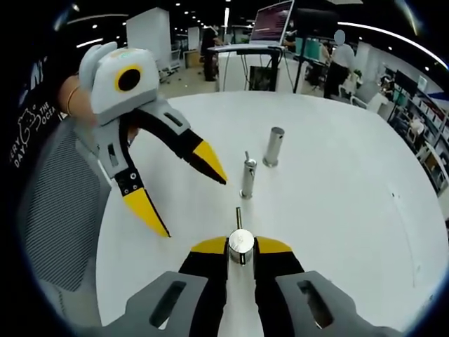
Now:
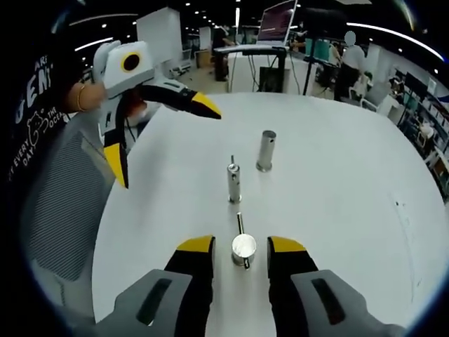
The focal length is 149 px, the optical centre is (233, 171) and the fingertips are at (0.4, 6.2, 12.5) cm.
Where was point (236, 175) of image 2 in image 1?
[253, 170]
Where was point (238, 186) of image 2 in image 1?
[252, 181]
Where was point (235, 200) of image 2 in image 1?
[247, 195]
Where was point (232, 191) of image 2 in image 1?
[245, 186]
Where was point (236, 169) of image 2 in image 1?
[254, 164]
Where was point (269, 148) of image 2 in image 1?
[277, 144]
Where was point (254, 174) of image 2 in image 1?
[262, 169]
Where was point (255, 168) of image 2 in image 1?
[262, 164]
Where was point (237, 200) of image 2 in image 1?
[249, 195]
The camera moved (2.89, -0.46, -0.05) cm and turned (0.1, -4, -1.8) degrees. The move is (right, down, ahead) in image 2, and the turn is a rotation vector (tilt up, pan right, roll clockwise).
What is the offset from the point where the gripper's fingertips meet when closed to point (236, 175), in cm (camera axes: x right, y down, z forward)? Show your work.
Match in image 1: (253, 170)
Lens distortion: small
Corrected for the turn = (253, 170) rotated by (-0.1, 4, 1.8) degrees = (264, 171)
Parallax in x = 264 - 236 = 28 px
Pixels from centre = 264 - 233 = 31 px
Depth = (focal length * move right - pixels from centre * move ahead) / parallax = (149 * 2.89 - 31 * (-0.05)) / 28 = (430.61 - (-1.55)) / 28 = 432.16 / 28 = 15.4 cm
Right of the camera = (x - centre x) * depth / focal length = (236 - 233) * 15.4 / 149 = 0.3 cm
Down from the camera = (y - centre y) * depth / focal length = (175 - 171) * 15.4 / 149 = 0.4 cm
From the fingertips = (right, down, depth) - fingertips = (0.3, 0.4, 15.4) - (0.4, 6.2, 12.5) = (-0.1, -5.8, 2.9) cm
Is that point where the fingertips would close? no
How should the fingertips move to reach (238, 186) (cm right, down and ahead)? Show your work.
Match in image 1: (252, 181)
Lens distortion: small
Corrected for the turn = (252, 181) rotated by (-0.1, 4, 1.8) degrees = (262, 182)
Parallax in x = 262 - 238 = 24 px
Pixels from centre = 262 - 233 = 29 px
Depth = (focal length * move right - pixels from centre * move ahead) / parallax = (149 * 2.89 - 29 * (-0.05)) / 24 = (430.61 - (-1.45)) / 24 = 432.06 / 24 = 18.0 cm
Right of the camera = (x - centre x) * depth / focal length = (238 - 233) * 18.0 / 149 = 0.6 cm
Down from the camera = (y - centre y) * depth / focal length = (186 - 171) * 18.0 / 149 = 1.8 cm
From the fingertips = (right, down, depth) - fingertips = (0.6, 1.8, 18.0) - (0.4, 6.2, 12.5) = (0.2, -4.4, 5.5) cm
Is that point where the fingertips would close? no
